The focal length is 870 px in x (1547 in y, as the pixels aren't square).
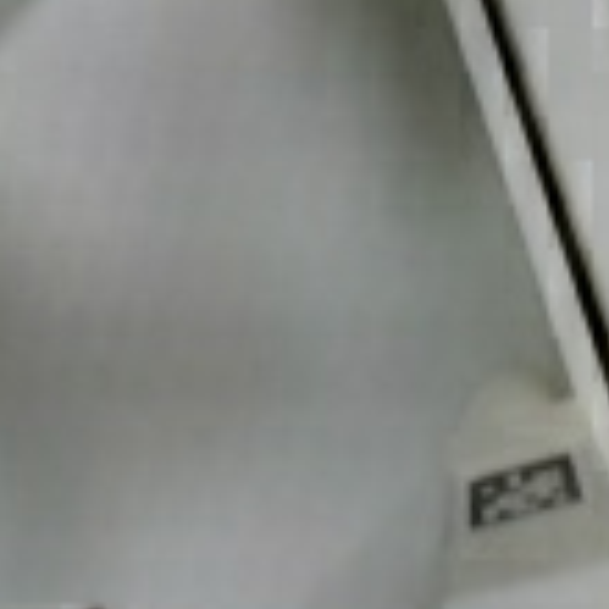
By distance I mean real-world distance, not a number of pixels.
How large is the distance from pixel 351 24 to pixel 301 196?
1.06 inches

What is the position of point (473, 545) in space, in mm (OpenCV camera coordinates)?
(29, 23, 147)

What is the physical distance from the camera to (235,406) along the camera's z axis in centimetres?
22.6

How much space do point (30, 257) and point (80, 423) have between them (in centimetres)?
2.6

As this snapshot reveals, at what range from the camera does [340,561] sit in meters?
0.224

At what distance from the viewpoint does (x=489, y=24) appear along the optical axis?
0.190m

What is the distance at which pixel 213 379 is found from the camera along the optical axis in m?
0.226

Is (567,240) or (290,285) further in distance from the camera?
(290,285)

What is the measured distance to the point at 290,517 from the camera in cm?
22.6

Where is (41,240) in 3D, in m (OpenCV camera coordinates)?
(-0.065, -0.009, 0.230)

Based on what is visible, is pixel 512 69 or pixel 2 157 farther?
pixel 2 157

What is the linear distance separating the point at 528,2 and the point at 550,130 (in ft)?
0.053

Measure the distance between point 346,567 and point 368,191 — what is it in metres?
0.054

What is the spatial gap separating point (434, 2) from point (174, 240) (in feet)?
0.239

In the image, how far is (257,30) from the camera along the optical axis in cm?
21.7

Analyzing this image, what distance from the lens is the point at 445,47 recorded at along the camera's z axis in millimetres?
209

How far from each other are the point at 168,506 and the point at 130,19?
0.069 m

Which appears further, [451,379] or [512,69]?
[451,379]

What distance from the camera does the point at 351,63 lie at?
214mm

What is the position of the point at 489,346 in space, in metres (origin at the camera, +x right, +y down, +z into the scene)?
(0.046, 0.006, 0.213)

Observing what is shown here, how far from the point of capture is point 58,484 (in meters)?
0.234
